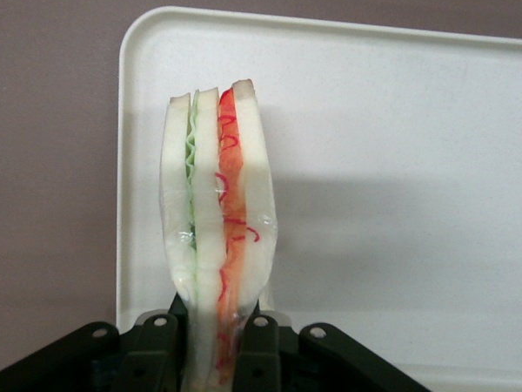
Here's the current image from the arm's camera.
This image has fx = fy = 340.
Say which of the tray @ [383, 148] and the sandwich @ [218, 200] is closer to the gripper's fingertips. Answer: I'd say the sandwich.
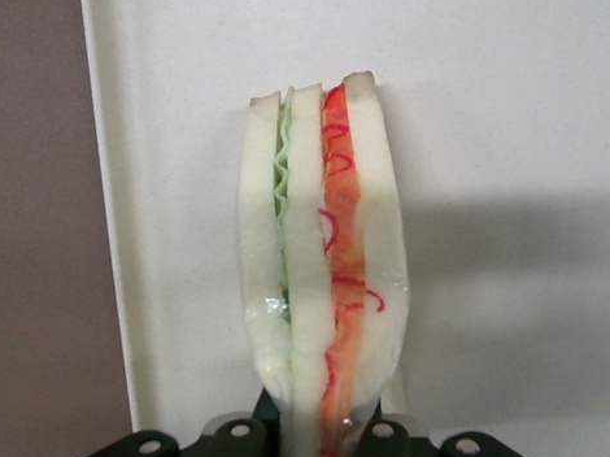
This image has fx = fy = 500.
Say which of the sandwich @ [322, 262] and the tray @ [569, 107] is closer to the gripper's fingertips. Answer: I'd say the sandwich.
